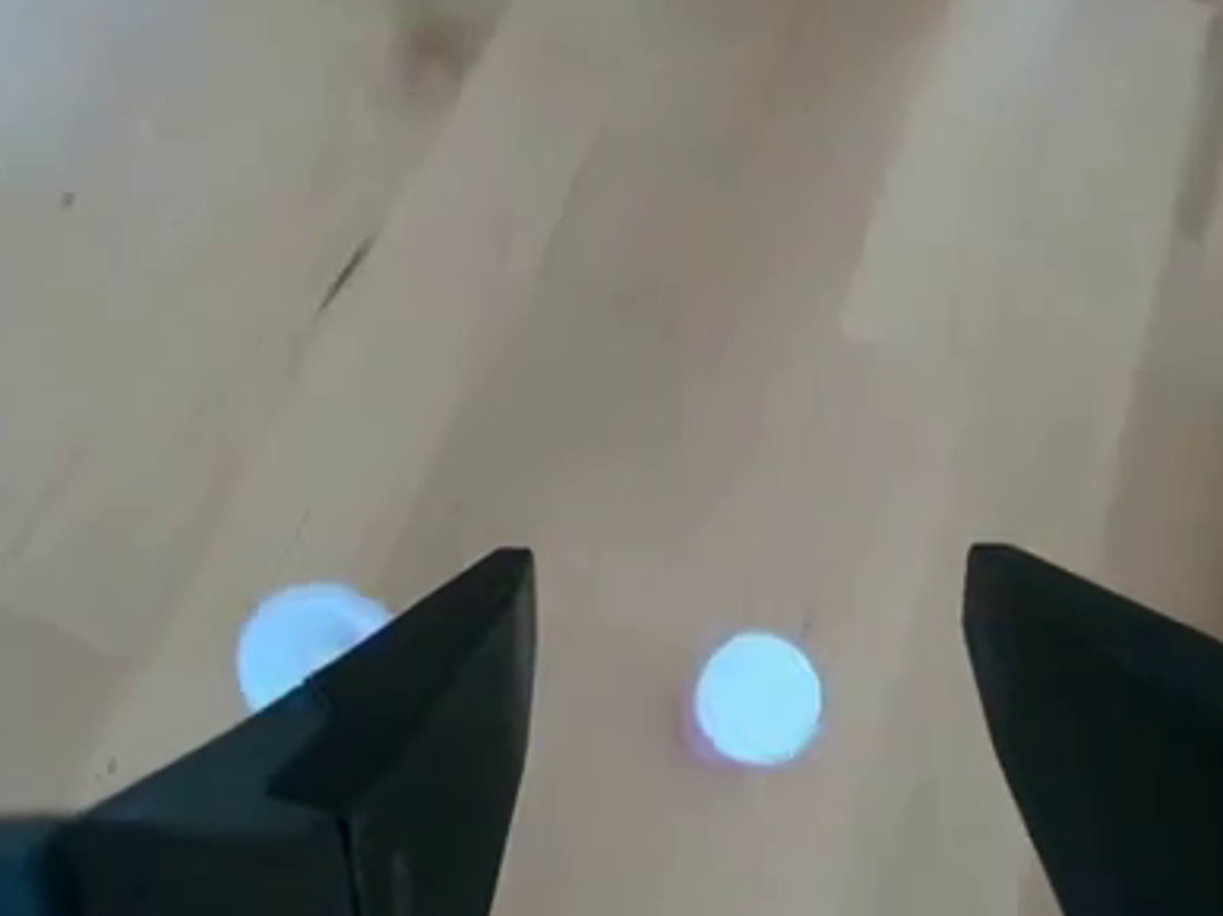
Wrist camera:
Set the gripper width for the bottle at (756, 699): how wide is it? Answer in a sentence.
I'd put it at 2.7 cm.
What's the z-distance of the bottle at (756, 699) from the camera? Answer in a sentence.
I'd say 21.3 cm.
